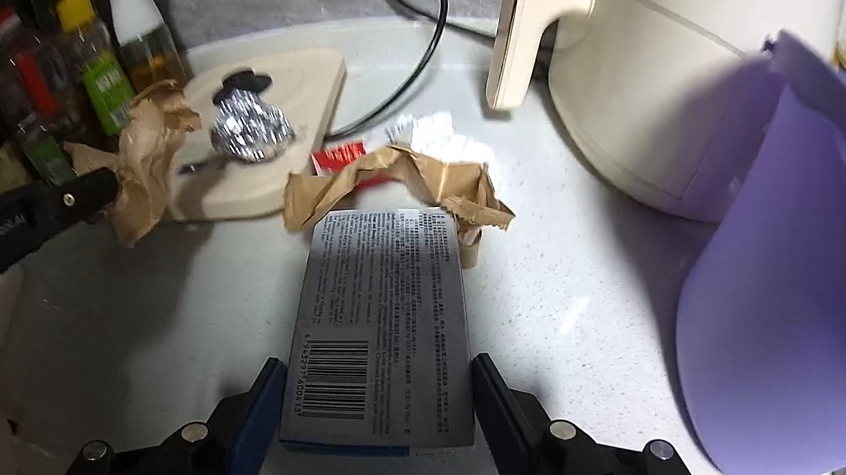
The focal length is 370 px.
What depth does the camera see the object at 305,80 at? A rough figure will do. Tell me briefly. Around 11 in.
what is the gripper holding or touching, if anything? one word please box
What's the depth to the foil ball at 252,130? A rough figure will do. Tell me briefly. Approximately 7 in.
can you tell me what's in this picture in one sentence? a gripper is around a printed box on a pale speckled counter, with crumpled brown paper, a ball of foil, some bottles, a cream appliance with a handle and a purple container around it.
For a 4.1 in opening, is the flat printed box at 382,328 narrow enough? yep
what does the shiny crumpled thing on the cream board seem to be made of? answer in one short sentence it looks like it's made of aluminum foil.
